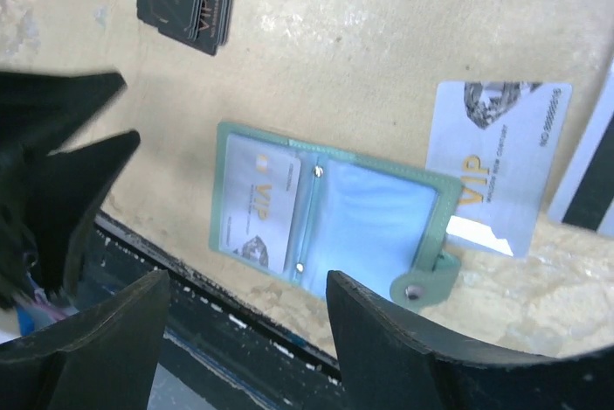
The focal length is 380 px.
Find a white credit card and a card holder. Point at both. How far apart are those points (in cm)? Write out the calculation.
White credit card: at (497, 124), depth ≈ 18.1 cm
Card holder: at (358, 222), depth ≈ 22.7 cm
Gap across the image ≈ 7.3 cm
Depth gap = 22.7 - 18.1 = 4.6 cm
Straight-line distance = √(gap across the image² + depth gap²) = √(7.3² + 4.6²) = 8.6 cm
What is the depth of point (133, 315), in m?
0.103
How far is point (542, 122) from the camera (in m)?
0.172
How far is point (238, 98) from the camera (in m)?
0.259
